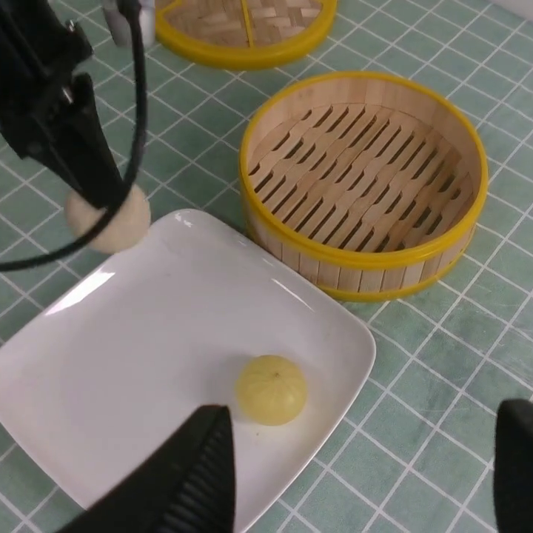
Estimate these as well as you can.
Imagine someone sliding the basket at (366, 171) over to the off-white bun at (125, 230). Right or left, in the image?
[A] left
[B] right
A
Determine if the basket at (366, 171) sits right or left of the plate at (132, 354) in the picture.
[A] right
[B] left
A
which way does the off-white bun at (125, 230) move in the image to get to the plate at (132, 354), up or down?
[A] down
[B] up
A
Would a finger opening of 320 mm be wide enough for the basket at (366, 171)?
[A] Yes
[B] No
A
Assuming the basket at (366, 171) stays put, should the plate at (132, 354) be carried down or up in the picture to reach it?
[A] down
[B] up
B
